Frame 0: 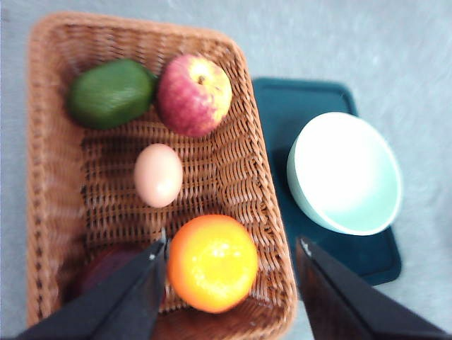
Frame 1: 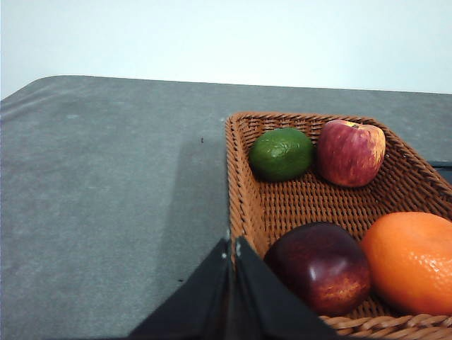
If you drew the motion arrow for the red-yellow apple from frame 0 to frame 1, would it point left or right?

right

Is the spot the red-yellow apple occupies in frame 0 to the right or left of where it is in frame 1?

left

